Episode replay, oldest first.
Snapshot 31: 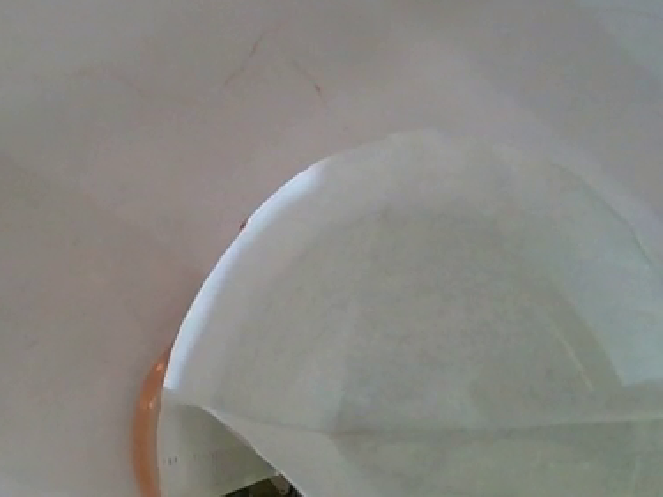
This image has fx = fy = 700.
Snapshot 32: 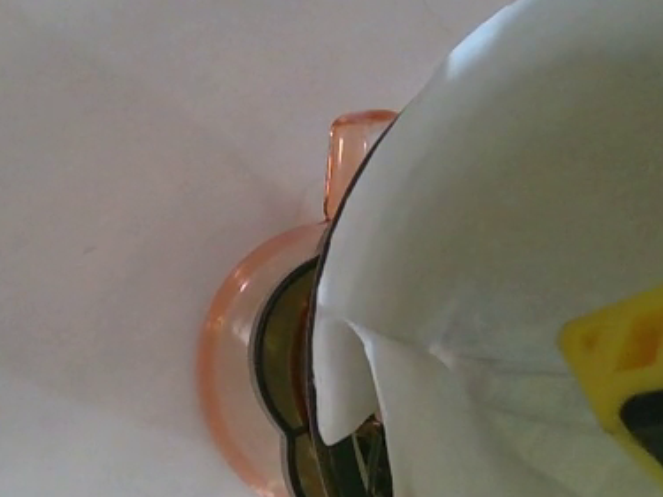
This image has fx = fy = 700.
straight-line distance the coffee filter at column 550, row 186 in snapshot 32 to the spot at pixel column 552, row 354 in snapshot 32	4.3 centimeters.
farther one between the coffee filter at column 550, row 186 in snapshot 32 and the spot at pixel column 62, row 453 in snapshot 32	The spot at pixel column 62, row 453 in snapshot 32.
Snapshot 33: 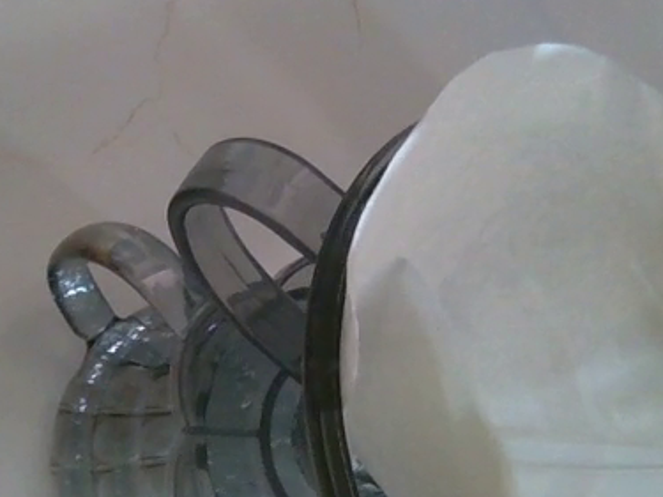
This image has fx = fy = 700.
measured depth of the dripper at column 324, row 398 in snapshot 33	8.9 centimeters.
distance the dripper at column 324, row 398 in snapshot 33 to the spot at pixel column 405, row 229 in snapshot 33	2.6 centimeters.
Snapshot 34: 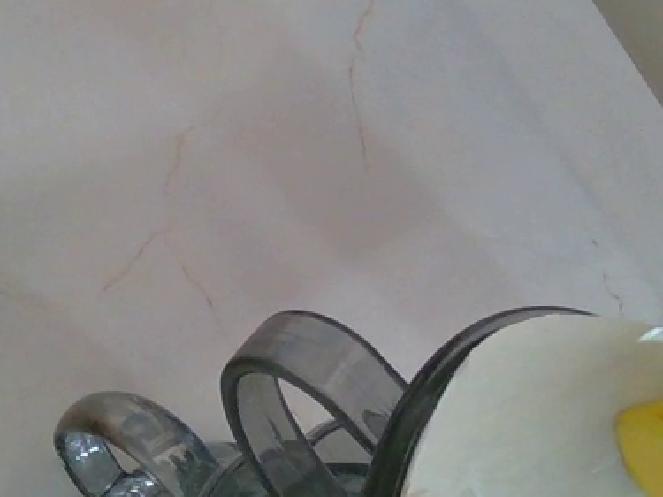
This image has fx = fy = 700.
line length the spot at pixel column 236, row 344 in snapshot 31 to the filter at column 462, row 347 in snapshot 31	6.9 centimeters.
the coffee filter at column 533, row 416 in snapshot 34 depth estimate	11.9 centimeters.
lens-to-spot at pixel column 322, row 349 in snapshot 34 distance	11.2 centimeters.
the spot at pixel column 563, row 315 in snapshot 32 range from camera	15.2 centimeters.
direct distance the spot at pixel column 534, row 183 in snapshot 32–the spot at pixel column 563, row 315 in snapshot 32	3.7 centimeters.
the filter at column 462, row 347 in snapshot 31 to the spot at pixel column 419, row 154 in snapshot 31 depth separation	3.7 centimeters.
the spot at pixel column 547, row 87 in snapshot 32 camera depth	11.1 centimeters.
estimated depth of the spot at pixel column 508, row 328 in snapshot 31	16.0 centimeters.
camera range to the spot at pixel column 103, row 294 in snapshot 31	27.4 centimeters.
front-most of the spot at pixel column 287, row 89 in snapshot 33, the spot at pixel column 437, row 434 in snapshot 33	The spot at pixel column 437, row 434 in snapshot 33.
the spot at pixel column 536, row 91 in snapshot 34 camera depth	48.6 centimeters.
